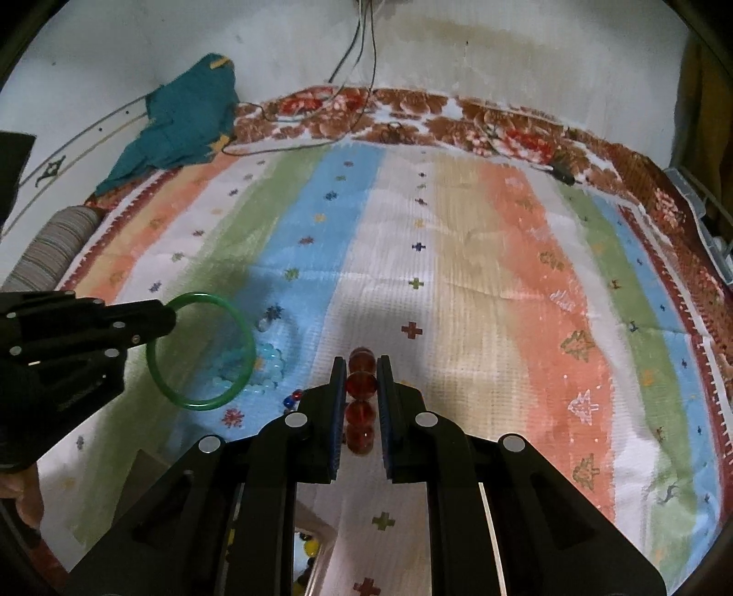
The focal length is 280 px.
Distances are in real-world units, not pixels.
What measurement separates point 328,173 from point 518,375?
44.7 cm

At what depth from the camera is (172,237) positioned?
37.8 cm

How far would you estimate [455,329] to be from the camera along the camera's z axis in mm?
266

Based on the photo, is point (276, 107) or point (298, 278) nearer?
point (298, 278)

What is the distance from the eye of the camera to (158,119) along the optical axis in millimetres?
599

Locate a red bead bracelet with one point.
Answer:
[361,383]

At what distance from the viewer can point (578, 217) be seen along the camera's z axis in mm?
411

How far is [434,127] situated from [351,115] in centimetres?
24.2

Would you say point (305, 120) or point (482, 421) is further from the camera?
point (305, 120)

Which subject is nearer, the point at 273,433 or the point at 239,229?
the point at 273,433

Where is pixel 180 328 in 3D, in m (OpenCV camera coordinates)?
(-0.211, 0.033, 0.270)

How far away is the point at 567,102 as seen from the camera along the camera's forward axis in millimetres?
563

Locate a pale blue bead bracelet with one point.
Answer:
[270, 362]

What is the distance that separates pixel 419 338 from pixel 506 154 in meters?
0.575

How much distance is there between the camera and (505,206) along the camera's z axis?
1.363 feet

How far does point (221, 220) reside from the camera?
0.399m

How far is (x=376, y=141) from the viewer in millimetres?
589

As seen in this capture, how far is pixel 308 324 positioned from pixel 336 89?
84.5 centimetres

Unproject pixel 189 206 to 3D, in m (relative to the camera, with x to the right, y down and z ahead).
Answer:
(-0.332, -0.175, 0.436)
